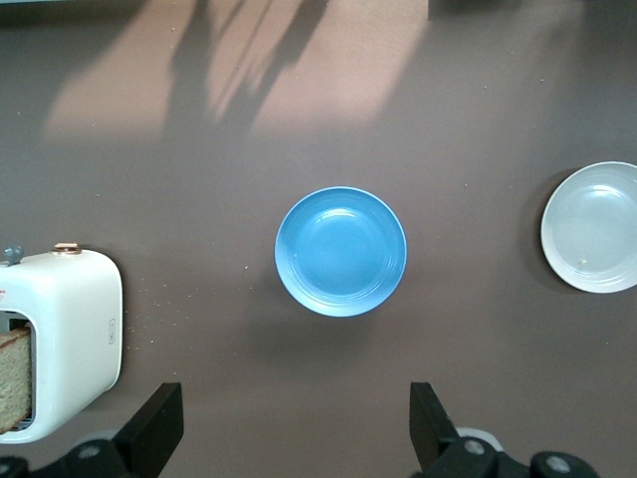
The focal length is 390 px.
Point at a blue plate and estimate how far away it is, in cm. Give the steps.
Position in the image: (341, 244)
Edges: (275, 251), (406, 251)
Size in pixels = 406 - 275 = 131 px
Actual size ≈ 19.9 cm
Distance = focal length * actual size / size in pixels = 390 * 19.9 / 131 = 59.2 cm
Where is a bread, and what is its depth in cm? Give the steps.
Position in the image: (14, 341)
Edges: (15, 329), (15, 424)
Size in pixels = 424 - 329 = 95 px
Actual size ≈ 11.2 cm
Distance = focal length * actual size / size in pixels = 390 * 11.2 / 95 = 46.0 cm
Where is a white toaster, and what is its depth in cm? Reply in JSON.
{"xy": [65, 291], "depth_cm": 47.8}
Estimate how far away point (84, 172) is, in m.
0.599
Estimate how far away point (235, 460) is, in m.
0.646
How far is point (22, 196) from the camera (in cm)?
60.3
